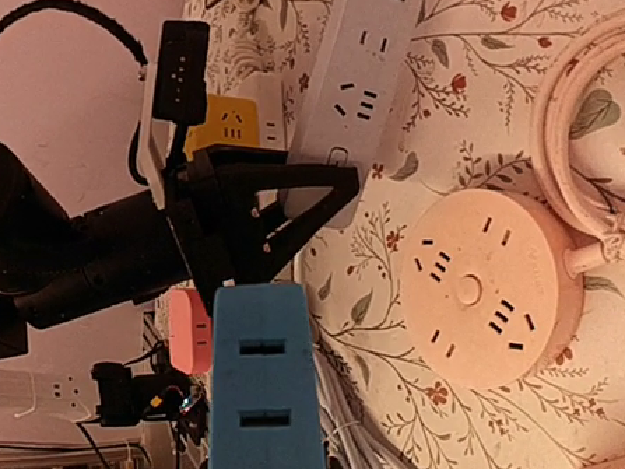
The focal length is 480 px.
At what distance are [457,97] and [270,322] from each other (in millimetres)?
234

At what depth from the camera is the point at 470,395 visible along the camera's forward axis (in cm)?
25.6

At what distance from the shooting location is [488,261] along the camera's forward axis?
0.22 metres

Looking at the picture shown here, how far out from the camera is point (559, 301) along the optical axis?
0.19 m

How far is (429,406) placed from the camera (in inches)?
11.09

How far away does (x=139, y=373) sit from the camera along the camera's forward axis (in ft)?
2.73

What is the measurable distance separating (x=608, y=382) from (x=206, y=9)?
1.949 feet

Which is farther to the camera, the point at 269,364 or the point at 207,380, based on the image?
the point at 207,380

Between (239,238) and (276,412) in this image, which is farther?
(239,238)

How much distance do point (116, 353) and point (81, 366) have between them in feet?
0.23

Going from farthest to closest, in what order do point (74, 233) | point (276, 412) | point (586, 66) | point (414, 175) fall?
1. point (414, 175)
2. point (74, 233)
3. point (586, 66)
4. point (276, 412)

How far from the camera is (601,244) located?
182mm

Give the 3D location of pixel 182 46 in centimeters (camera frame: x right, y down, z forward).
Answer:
(-6.1, -9.0, 21.1)

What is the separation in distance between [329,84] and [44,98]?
0.61 meters

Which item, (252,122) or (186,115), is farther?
(252,122)

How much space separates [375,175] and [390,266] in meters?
0.06

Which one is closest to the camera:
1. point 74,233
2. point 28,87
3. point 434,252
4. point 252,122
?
point 74,233

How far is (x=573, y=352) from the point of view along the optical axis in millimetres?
205

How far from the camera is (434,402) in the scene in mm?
279

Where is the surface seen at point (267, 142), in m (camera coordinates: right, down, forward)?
(-0.039, -0.082, 0.420)

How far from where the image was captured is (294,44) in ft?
1.38

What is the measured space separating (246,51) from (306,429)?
0.49 meters

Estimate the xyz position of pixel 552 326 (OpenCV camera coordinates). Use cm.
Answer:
(10.6, 4.0, 18.9)
